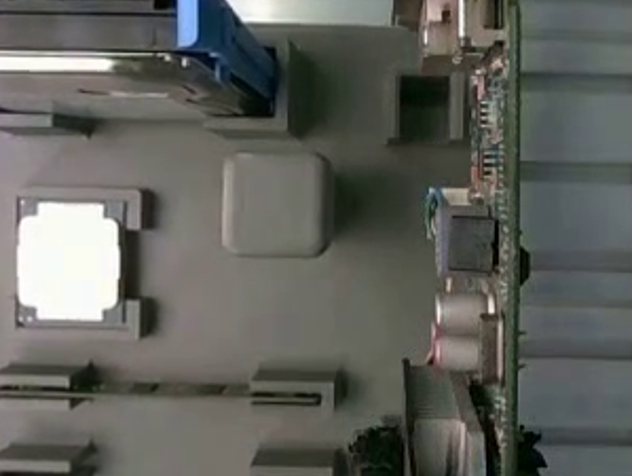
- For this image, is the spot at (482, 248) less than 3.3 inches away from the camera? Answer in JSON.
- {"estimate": false}
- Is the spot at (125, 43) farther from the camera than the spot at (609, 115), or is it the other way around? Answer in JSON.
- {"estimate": "spot at (609, 115)"}
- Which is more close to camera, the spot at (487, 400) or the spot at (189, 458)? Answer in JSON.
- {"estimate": "spot at (487, 400)"}
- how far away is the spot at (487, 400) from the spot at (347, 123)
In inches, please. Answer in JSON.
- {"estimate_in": 9.5}
